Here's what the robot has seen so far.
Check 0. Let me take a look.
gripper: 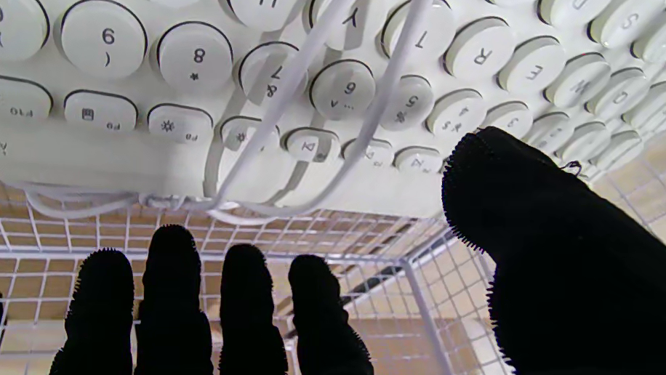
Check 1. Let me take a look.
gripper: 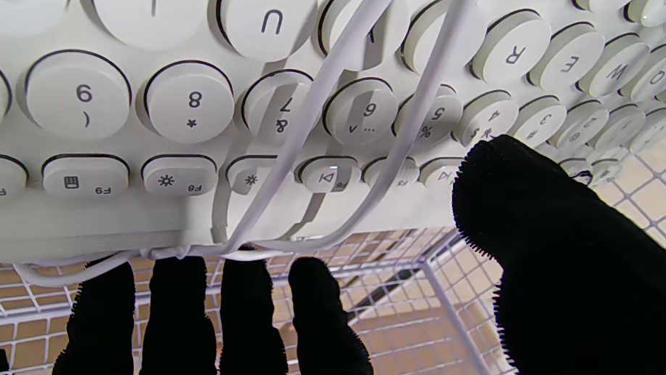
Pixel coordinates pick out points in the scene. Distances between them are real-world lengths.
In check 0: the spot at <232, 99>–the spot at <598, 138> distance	12.2 centimeters.
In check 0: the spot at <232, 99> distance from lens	9.5 centimeters.
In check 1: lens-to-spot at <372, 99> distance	8.1 centimeters.
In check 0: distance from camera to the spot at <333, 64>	9.5 centimeters.
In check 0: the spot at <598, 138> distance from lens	14.4 centimeters.
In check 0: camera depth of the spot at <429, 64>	10.3 centimeters.
